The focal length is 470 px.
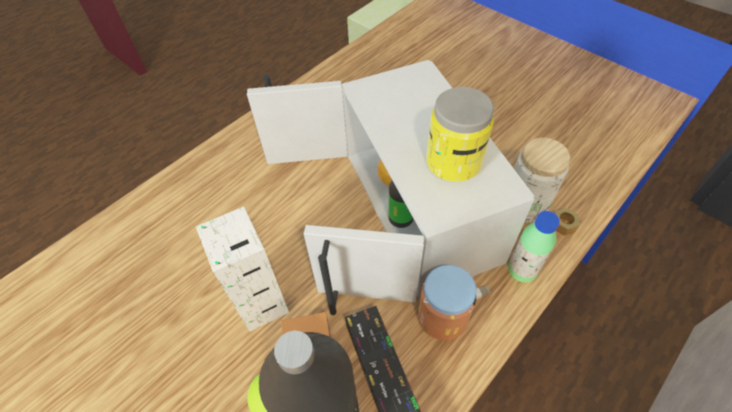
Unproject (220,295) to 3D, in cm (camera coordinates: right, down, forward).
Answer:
(-22.9, 14.1, 74.4)

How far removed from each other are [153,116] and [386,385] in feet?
5.730

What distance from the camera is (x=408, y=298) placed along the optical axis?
719 mm

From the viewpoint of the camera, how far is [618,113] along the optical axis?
0.957 meters

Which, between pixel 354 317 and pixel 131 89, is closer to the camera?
pixel 354 317

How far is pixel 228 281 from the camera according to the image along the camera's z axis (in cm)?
58.3

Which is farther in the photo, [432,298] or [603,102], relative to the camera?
[603,102]

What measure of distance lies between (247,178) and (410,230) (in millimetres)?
322

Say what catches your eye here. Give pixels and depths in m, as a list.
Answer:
- jar [459, 133]: 0.571 m
- bottle [534, 247]: 0.666 m
- box [243, 267]: 0.577 m

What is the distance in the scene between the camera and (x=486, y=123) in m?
0.565

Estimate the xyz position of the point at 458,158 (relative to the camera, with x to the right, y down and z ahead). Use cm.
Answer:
(11.7, -6.0, 60.0)

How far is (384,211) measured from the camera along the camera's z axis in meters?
0.820

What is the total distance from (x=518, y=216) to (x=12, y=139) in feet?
6.890

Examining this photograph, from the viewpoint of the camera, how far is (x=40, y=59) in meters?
2.227

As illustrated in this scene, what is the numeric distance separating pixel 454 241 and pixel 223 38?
202.8cm

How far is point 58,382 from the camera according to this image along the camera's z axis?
0.672m

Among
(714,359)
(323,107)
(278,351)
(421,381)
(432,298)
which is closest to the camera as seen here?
(278,351)

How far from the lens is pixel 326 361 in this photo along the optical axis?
1.335ft
